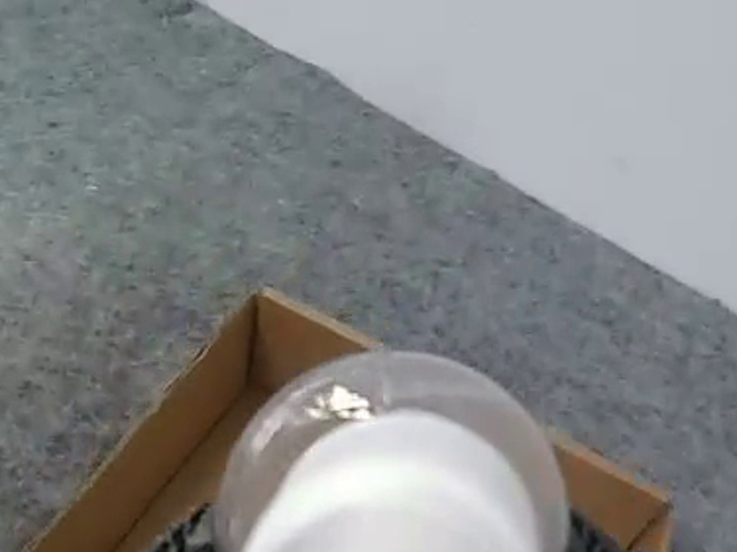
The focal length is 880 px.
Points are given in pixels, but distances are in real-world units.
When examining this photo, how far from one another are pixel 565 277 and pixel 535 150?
0.07 m

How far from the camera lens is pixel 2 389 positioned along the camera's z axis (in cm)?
34.0

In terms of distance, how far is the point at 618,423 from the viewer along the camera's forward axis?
0.37m

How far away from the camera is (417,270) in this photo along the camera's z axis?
41.9 centimetres

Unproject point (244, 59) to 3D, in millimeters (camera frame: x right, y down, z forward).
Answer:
(-69, -120, 511)

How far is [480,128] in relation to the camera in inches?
18.48

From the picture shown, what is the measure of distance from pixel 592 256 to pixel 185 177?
20.5cm

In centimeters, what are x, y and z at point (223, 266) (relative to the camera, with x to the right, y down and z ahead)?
(-6.5, -0.4, 40.3)

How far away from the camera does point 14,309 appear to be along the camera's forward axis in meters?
0.37

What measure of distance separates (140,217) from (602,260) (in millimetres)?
224

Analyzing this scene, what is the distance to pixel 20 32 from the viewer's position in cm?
49.2

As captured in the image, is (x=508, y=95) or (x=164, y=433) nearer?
(x=164, y=433)

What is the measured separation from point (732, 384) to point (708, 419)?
0.03 metres

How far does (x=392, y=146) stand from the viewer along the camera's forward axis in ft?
1.58

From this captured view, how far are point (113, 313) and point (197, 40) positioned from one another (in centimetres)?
20.5

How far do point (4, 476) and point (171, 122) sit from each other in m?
0.21

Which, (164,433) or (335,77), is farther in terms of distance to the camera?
(335,77)

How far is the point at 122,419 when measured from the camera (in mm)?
338

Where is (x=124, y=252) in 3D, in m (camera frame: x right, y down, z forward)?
(-0.108, -0.010, 0.399)

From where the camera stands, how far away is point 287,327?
32.6 cm

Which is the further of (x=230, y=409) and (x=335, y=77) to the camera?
(x=335, y=77)
